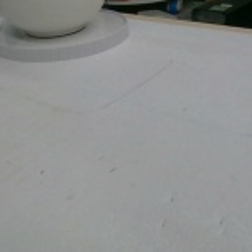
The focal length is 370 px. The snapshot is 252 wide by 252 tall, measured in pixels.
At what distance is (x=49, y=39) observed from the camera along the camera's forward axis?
0.416 metres

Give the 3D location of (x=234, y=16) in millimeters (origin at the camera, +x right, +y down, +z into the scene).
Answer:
(470, -481, 1621)

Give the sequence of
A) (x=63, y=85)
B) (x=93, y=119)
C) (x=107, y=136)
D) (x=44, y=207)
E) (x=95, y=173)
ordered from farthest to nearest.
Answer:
(x=63, y=85)
(x=93, y=119)
(x=107, y=136)
(x=95, y=173)
(x=44, y=207)

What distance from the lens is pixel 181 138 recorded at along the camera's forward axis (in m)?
0.253

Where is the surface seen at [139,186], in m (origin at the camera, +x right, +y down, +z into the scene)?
(0.007, 0.035, 0.212)

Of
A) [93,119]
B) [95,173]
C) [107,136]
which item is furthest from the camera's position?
[93,119]

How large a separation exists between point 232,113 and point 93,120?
0.337ft

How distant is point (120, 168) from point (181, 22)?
32.2cm

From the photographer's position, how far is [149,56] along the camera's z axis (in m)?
0.385

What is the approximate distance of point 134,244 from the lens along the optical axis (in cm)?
17.7

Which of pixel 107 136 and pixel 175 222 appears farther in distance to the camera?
pixel 107 136

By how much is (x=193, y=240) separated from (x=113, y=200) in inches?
1.91

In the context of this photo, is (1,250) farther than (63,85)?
No

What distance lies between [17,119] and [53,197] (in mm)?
102

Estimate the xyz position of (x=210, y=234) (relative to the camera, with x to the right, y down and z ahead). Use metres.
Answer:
(0.040, 0.052, 0.181)

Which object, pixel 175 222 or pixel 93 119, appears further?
pixel 93 119

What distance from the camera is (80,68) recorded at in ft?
1.218

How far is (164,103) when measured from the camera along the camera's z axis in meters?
0.295

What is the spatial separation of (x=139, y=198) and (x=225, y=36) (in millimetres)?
281

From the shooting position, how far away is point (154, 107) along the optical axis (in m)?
0.292

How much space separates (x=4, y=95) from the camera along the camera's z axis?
1.078 ft

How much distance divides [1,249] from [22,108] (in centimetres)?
14.7

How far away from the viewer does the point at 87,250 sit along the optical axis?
175mm
